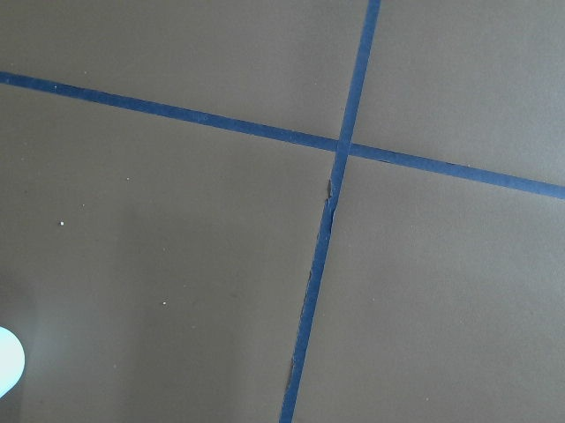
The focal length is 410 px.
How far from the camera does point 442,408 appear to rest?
0.331 meters

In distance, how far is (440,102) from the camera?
1.109 feet

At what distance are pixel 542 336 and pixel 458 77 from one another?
0.733ft

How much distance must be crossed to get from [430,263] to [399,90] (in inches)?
5.74

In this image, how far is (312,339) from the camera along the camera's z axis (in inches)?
13.12

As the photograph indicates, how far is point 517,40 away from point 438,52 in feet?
0.221

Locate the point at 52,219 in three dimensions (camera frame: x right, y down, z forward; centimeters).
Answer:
(-19.1, 0.8, 33.7)

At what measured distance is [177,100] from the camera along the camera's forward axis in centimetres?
34.0

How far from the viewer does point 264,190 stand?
1.105ft

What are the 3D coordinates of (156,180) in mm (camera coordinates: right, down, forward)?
(-105, -25, 338)

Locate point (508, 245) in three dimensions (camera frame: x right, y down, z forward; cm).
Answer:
(18.5, 2.9, 33.5)

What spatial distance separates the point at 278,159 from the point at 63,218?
0.184 metres

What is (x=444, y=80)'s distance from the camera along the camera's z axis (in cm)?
33.8

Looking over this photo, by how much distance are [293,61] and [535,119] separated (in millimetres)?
206

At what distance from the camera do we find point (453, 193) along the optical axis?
1.102 feet

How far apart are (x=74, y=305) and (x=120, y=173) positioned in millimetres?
115

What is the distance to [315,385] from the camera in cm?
33.2

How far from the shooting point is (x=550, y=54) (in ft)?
1.110
